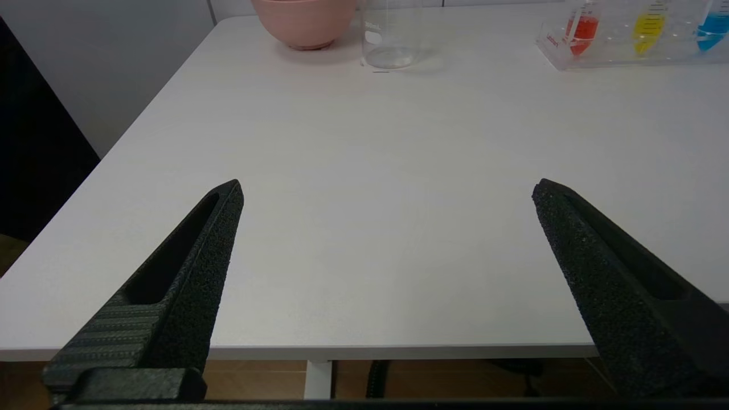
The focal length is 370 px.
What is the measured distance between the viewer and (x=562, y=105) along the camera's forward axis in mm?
381

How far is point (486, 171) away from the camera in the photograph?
12.51 inches

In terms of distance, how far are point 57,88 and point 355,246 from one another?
34.87 inches

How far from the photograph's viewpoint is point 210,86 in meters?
0.455

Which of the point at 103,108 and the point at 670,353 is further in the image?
the point at 103,108

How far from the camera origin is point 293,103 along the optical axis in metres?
0.413

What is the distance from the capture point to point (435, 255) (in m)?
0.260

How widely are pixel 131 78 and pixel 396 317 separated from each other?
0.801m

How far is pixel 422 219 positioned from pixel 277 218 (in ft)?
0.376

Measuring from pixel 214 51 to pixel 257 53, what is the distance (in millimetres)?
67

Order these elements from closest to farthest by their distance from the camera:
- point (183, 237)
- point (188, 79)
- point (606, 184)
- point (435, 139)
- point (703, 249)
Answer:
point (183, 237), point (703, 249), point (606, 184), point (435, 139), point (188, 79)

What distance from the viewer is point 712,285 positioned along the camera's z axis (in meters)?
0.232

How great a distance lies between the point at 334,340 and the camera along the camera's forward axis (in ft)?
0.724

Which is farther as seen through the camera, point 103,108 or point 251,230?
point 103,108

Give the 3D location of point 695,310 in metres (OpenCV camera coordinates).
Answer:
(0.065, 0.021, 0.070)

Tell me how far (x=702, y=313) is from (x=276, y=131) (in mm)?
356

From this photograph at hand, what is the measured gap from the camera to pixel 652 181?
0.297 meters

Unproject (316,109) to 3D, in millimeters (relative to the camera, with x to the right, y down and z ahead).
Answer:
(-48, -101, 401)

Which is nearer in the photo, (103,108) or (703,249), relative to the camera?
(703,249)

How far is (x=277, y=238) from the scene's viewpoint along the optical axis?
279mm

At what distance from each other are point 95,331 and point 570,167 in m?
0.342

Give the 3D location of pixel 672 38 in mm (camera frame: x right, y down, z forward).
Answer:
(361, -190, 421)

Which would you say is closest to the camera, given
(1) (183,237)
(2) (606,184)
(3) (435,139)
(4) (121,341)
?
(4) (121,341)
